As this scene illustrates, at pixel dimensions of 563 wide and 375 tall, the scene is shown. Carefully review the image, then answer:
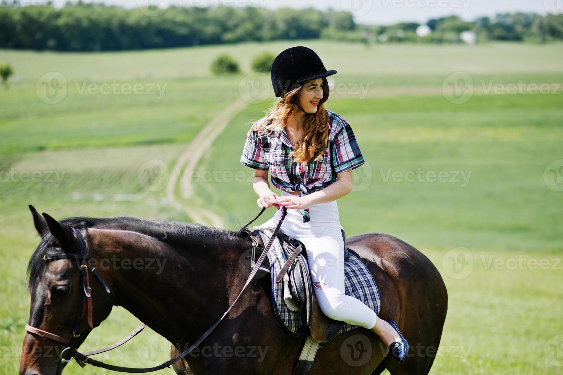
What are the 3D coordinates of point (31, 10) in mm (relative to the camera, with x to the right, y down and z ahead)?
(-28315, -19981, 56375)

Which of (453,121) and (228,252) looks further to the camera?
(453,121)

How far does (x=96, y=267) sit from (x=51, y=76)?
55423 millimetres

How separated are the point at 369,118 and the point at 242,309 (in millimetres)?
44041

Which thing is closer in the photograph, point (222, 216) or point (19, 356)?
point (19, 356)

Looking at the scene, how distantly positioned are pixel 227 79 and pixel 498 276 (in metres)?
47.3

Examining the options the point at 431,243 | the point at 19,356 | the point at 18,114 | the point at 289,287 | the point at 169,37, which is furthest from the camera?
the point at 169,37

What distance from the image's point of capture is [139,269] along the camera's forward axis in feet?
11.5

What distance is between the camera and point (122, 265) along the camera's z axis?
341 centimetres

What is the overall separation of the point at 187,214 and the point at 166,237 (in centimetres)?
1964

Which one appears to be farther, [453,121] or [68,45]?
[68,45]

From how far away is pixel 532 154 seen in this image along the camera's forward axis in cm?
3816

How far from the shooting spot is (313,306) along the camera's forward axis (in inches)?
153

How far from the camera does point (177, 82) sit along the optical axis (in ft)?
188

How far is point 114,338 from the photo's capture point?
293 inches

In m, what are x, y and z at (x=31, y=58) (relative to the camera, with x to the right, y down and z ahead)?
(-27.06, -13.99, 53.97)

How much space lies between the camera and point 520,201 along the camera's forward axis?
30859 millimetres

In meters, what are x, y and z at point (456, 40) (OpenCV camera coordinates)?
(26.42, -22.13, 74.94)

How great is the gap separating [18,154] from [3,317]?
1125 inches

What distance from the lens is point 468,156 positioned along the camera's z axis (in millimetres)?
37938

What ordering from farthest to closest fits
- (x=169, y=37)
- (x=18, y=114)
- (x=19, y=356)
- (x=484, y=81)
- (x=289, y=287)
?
(x=169, y=37) > (x=484, y=81) > (x=18, y=114) > (x=19, y=356) > (x=289, y=287)

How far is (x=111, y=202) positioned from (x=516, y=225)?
70.3 ft

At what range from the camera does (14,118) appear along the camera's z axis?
41.0 metres
